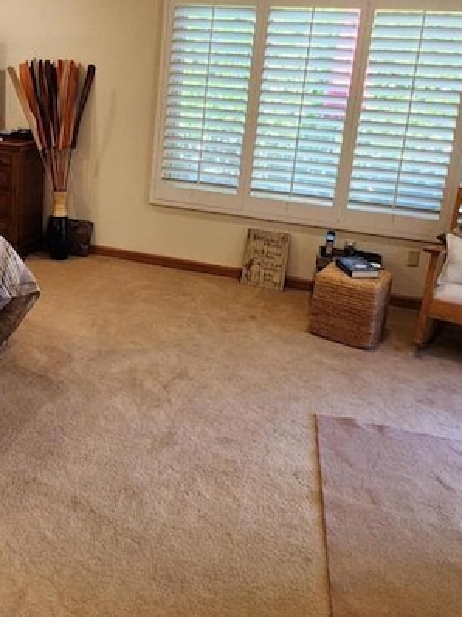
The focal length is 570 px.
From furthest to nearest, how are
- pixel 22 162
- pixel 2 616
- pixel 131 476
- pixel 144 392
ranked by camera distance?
pixel 22 162
pixel 144 392
pixel 131 476
pixel 2 616

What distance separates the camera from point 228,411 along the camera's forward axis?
9.27 feet

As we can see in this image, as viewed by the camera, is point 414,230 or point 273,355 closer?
point 273,355

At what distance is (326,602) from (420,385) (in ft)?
5.12

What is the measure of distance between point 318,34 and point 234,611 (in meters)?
3.36

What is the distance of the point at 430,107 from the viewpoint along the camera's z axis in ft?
12.5

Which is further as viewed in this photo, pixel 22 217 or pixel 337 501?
pixel 22 217

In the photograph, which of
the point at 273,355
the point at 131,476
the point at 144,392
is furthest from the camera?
the point at 273,355

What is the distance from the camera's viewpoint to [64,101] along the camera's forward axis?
403cm

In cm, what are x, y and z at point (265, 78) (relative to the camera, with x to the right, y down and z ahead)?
(25, -164, 393)

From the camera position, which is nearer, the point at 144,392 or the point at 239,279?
the point at 144,392

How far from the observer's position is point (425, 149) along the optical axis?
3925mm

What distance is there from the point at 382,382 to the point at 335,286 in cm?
61

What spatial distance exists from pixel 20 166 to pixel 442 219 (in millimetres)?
2975

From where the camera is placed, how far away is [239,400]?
2.92 metres

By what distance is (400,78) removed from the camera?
3.79 m

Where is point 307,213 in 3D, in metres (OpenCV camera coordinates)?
(0.53, -0.71, 4.22)

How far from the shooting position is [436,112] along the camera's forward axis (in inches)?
150

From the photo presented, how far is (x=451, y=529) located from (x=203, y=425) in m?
0.97

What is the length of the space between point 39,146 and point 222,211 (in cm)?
149

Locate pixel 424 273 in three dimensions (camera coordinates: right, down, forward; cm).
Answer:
(128, -29, 425)

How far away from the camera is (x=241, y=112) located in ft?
13.3

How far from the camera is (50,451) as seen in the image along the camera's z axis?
2349 mm
